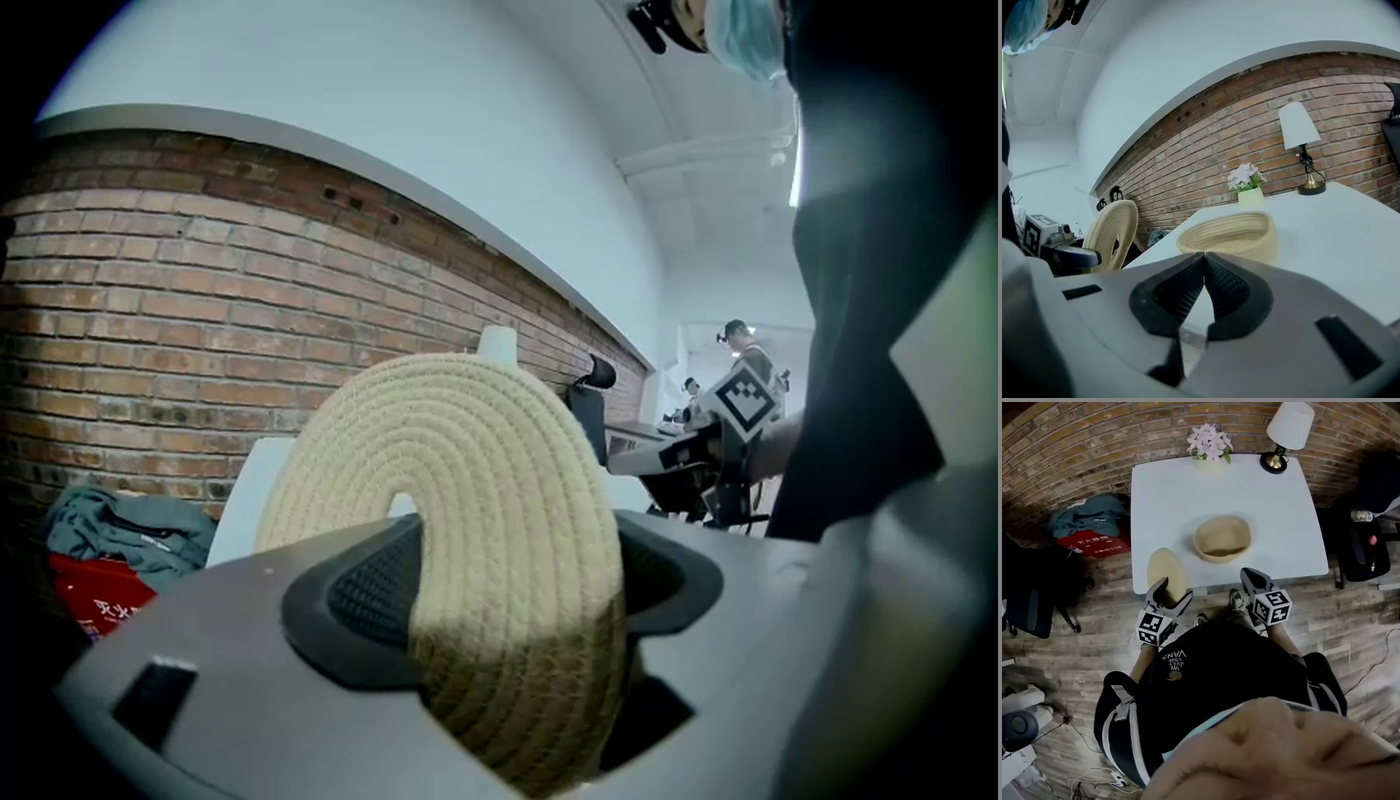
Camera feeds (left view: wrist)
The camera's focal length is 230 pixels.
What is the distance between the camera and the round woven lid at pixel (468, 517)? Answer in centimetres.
7.8
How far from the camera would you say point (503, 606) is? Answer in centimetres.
6.3
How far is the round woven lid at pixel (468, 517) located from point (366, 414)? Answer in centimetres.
6.1
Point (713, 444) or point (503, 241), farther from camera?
point (503, 241)
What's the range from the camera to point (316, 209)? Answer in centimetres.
40.1
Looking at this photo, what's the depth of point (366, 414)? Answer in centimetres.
9.4
